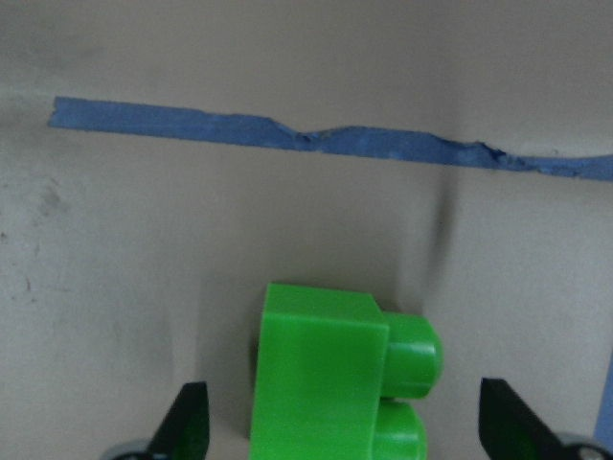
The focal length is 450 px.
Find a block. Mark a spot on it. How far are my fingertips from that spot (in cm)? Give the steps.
Where the fingertips would meet: pixel (341, 390), depth ≈ 16.0 cm
Block: pixel (326, 375), depth ≈ 13.0 cm
Forward = object depth − fingertip depth = 13.0 − 16.0 = -3.0 cm
Right of the fingertips ≈ -0.7 cm
Down from the fingertips ≈ -1.5 cm
Straight-line distance = √(forward² + right² + down²) = √((-3.0)² + (-0.7)² + (-1.5)²) = 3.4 cm
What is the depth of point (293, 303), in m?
0.139
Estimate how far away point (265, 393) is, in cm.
13.1
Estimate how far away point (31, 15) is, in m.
0.143
